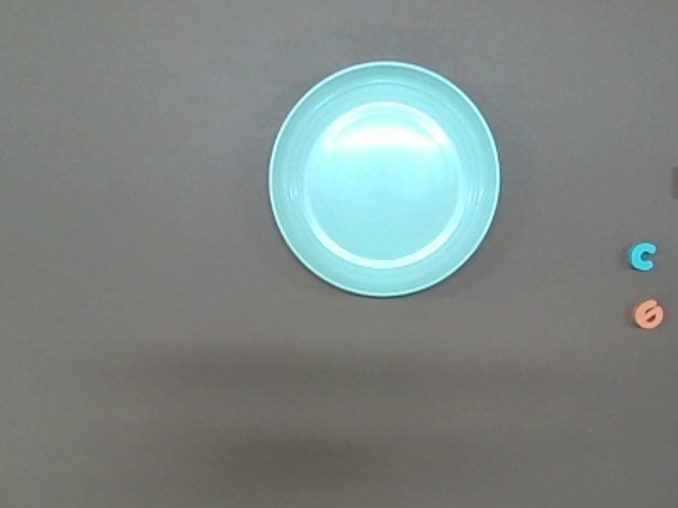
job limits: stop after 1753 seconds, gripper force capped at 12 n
(1) Give the 3D distance separating point (x=379, y=284) and the green plate located at (x=386, y=179). Give it in cm. Reply in plain English.
Solution: Straight line: 9.3 cm.
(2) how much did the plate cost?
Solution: i can't tell what it cost from a photo.
(3) What is the distance between the camera and point (x=379, y=284)? Give it in cm. Reply in plain English.
Solution: 58.6 cm from the camera.
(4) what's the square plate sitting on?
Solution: the plate is actually round, and it's sitting on a plain grey-brown surface.
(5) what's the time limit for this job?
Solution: 1753 seconds
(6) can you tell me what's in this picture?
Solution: a shiny turquoise plate sits on a grey-brown surface, with a small blue c-shaped piece and a small orange piece that looks like a 6 or g over on the right.
(7) Has the green plate located at (x=386, y=179) got more than 130 cm of space between it and the camera?
Solution: no
